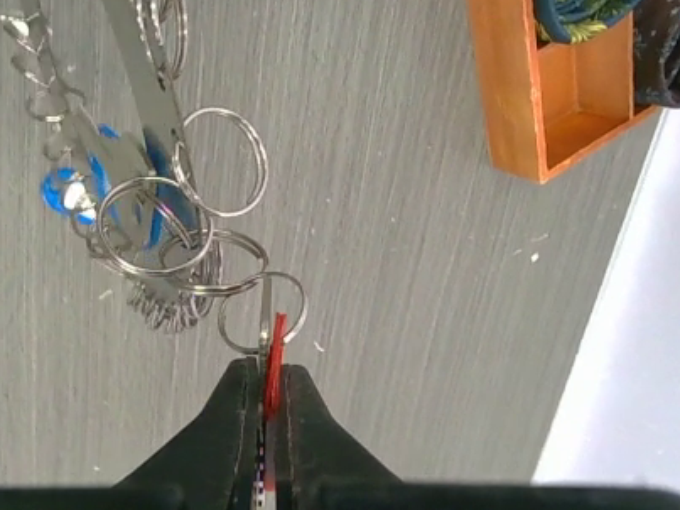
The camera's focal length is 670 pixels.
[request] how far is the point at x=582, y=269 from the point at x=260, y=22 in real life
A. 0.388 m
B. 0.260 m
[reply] A.
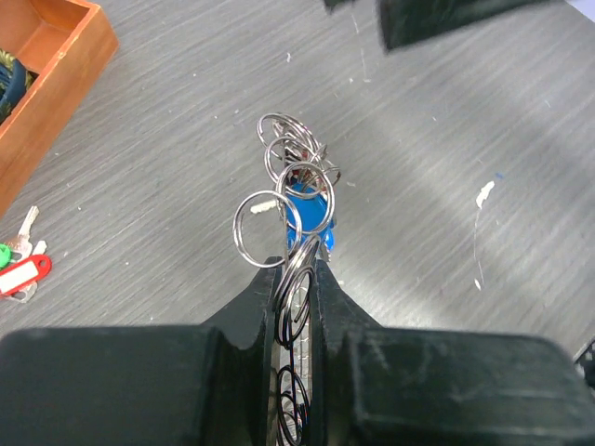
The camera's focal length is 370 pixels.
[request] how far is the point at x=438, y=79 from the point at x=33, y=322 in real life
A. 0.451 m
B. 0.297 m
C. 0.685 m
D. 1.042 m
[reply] A.
